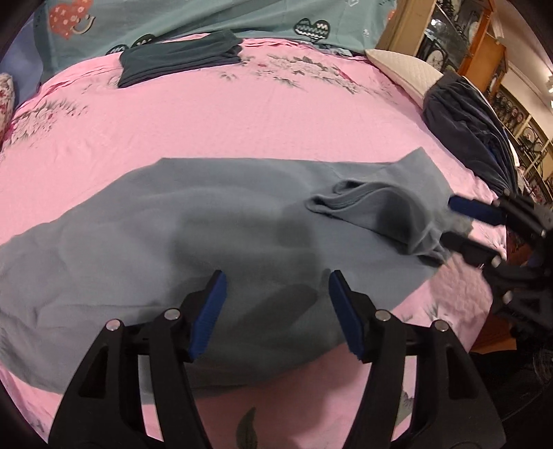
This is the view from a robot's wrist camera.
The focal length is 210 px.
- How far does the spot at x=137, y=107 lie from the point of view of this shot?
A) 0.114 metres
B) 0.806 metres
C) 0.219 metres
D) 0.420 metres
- C)
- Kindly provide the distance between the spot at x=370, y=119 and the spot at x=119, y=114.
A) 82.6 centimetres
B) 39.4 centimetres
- B)
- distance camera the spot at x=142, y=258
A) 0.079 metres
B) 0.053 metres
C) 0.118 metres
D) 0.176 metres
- C)
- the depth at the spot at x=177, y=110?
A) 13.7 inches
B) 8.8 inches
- B)
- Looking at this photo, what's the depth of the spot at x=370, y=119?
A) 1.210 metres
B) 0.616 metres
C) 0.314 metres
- C)
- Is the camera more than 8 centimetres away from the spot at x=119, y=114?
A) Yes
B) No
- A)
